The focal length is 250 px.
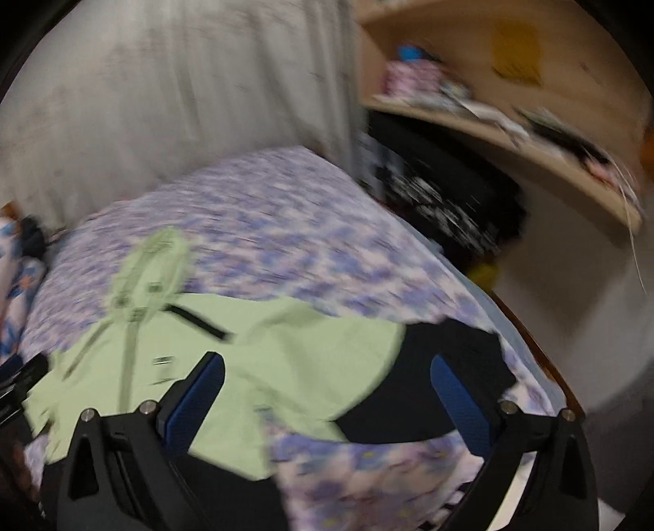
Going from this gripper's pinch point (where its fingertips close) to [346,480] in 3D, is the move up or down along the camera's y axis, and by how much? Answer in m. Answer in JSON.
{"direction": "down", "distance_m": 0.191}

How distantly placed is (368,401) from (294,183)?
0.718 meters

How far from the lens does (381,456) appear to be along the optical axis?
23.9cm

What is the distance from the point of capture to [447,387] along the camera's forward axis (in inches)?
3.55

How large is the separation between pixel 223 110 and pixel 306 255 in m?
1.066

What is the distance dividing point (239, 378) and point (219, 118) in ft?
4.225

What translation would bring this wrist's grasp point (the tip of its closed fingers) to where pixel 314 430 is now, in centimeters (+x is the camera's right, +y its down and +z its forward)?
(-1.7, 14.8, 14.1)

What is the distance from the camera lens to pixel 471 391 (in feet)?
0.242

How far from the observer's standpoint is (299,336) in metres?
0.385

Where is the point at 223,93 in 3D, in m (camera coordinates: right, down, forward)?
(-0.531, -0.954, 0.921)

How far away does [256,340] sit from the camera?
35.9 cm

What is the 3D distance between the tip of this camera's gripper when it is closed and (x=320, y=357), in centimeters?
24.6

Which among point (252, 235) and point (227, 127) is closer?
point (252, 235)

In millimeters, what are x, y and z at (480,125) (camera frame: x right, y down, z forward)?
(411, -423, 486)

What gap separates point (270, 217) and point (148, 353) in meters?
0.468

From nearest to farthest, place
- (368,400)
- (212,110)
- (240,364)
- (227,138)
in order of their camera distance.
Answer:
(368,400), (240,364), (212,110), (227,138)

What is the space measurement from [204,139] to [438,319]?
4.498ft

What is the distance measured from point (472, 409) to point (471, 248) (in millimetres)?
828

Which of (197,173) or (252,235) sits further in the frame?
(197,173)

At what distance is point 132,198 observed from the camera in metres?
1.109

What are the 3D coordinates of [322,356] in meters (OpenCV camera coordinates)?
(-0.008, 0.113, 0.364)

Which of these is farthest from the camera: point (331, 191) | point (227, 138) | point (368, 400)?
point (227, 138)

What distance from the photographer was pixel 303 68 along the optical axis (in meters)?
0.861

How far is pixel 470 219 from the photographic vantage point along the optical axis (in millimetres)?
708

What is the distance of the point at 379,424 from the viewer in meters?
0.272

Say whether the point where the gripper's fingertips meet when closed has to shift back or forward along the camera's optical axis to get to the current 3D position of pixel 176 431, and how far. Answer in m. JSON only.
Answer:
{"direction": "back", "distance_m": 0.067}

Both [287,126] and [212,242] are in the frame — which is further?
[287,126]
